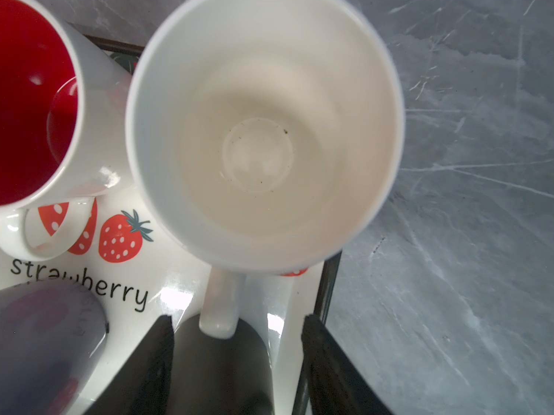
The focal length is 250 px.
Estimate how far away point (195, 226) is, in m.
0.083
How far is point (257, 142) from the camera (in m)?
0.171
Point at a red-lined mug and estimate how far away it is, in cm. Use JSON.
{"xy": [12, 95], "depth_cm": 14.0}
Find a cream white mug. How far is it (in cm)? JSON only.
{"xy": [261, 159], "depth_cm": 17.2}
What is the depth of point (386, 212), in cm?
17.6
